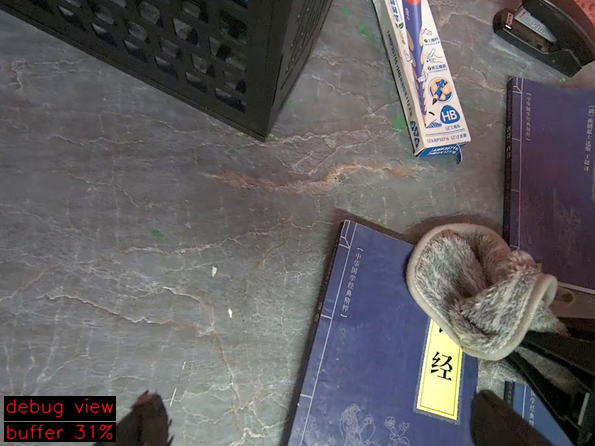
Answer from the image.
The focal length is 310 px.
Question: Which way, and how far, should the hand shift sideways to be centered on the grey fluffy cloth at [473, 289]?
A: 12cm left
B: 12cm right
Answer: B

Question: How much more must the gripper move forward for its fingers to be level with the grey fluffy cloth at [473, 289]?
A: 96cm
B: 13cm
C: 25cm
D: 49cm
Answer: B

